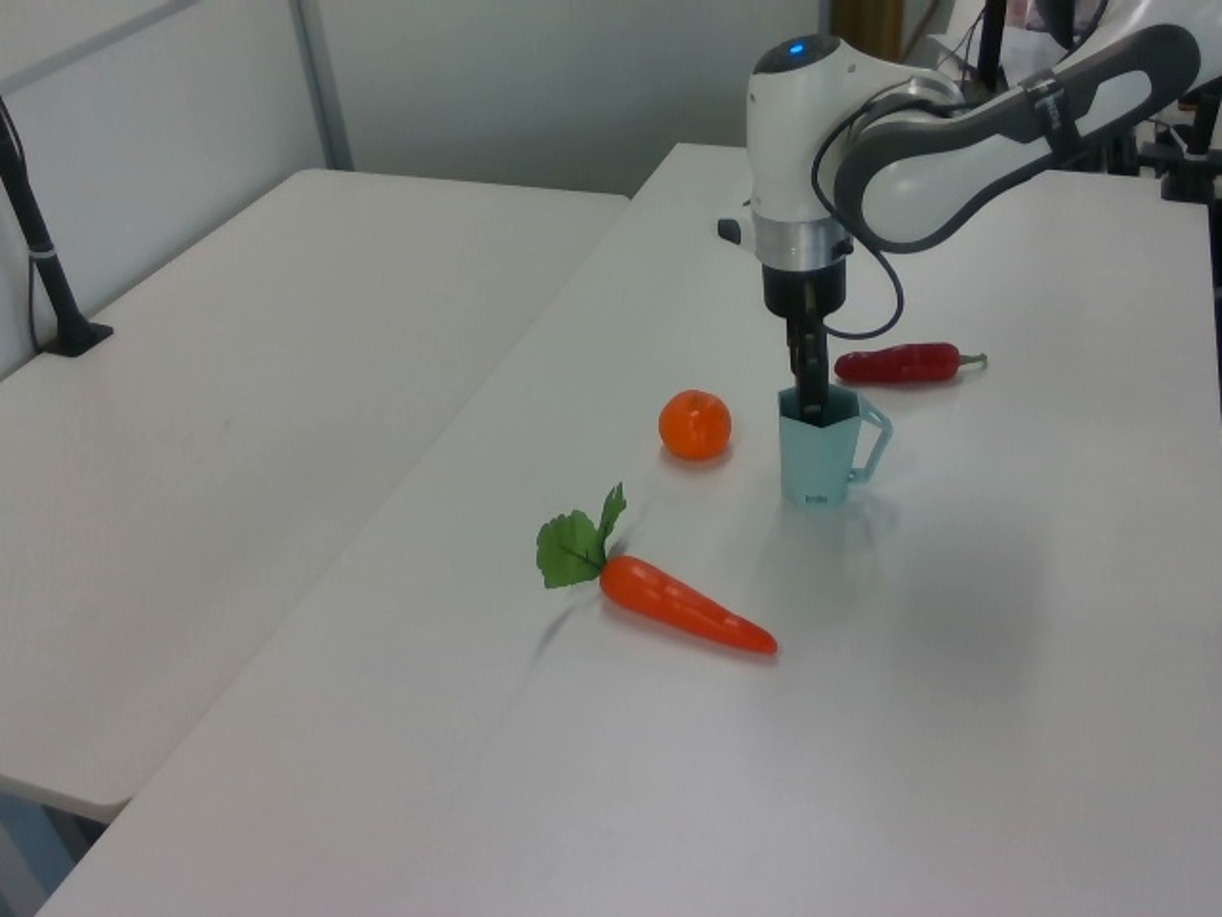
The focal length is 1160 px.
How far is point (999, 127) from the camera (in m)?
0.821
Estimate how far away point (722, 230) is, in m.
1.055
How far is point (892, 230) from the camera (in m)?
0.866
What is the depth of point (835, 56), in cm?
90.4
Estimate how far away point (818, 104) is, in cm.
91.2
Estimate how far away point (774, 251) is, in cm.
100.0
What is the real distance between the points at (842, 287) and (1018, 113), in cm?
25.1
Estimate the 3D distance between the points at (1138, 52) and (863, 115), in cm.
20.2
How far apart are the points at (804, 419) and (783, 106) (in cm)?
31.2
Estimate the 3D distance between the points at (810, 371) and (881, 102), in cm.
24.1
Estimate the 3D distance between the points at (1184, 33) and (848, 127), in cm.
24.9
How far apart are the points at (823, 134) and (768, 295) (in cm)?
16.7
